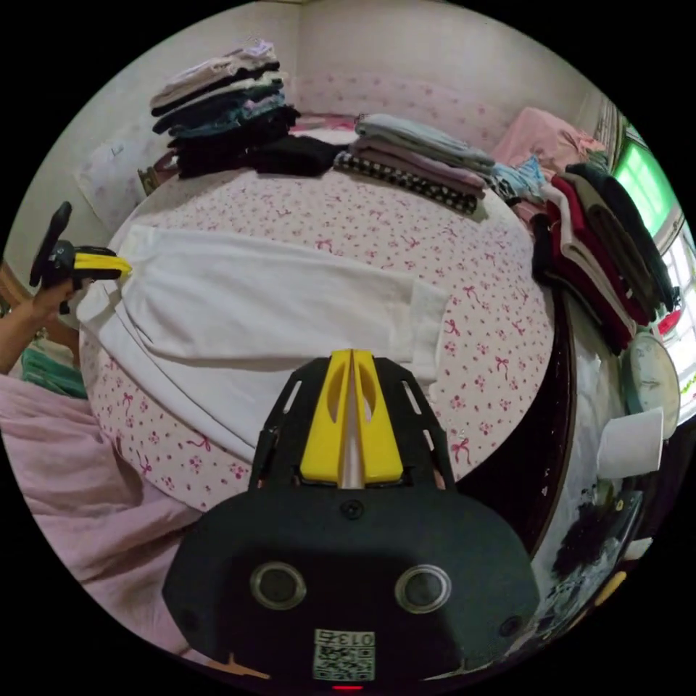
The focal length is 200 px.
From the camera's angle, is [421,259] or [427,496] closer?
[427,496]

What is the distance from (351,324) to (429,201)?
1.469 ft

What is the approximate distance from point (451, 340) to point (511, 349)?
0.421 feet

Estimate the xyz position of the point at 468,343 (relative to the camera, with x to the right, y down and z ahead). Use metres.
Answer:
(0.186, -0.015, 0.278)

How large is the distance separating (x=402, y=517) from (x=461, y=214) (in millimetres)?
633

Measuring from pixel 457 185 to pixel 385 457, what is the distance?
2.098ft

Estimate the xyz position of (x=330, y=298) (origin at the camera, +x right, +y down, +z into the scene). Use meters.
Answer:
(-0.023, -0.078, 0.284)

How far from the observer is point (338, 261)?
12.28 inches

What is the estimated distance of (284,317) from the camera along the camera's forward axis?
265 millimetres

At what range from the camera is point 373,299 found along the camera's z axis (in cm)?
28.8

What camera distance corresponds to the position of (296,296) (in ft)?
0.92

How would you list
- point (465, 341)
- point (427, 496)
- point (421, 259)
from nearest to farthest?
point (427, 496) < point (465, 341) < point (421, 259)

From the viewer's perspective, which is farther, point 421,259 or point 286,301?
point 421,259

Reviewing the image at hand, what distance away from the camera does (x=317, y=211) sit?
37.0cm

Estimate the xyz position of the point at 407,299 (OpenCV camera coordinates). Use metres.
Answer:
(0.091, -0.081, 0.291)

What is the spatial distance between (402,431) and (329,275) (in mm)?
276

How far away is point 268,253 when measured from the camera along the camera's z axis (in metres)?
0.31

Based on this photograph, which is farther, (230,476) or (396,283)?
(396,283)

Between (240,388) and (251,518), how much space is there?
0.702 ft

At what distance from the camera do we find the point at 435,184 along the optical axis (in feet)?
1.33

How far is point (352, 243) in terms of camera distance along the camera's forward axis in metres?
0.34

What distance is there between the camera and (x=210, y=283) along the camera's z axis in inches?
10.86

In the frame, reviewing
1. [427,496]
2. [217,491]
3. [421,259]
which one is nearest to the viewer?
[427,496]
